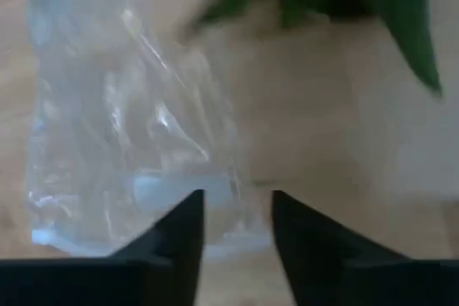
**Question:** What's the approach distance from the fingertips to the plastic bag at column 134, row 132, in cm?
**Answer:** 6.3

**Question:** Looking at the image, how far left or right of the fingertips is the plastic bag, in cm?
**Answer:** left by 5.8

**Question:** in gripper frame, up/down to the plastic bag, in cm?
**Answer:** up by 1.0

